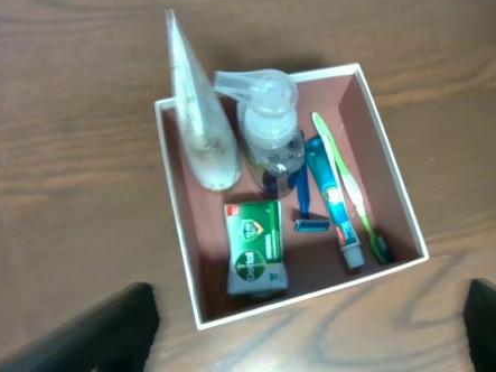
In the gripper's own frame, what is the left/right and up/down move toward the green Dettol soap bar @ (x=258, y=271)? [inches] Go 1.6 in to the left and 6.3 in down.
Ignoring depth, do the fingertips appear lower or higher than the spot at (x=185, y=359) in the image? The fingertips are higher in the image.
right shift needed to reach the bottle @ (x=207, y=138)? nope
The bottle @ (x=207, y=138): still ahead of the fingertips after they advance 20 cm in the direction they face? nope
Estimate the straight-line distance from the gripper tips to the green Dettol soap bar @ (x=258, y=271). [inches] 9.9 in from the fingertips.
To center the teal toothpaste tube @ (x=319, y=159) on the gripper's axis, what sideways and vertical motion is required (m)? To line the gripper up with the teal toothpaste tube @ (x=319, y=159) in its own frame, it should move 0.019 m to the right and 0.089 m down.
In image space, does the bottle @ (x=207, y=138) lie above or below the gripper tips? In the photo, the bottle @ (x=207, y=138) is above the gripper tips.
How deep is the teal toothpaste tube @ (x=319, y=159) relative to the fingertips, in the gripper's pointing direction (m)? Estimated 0.285 m.
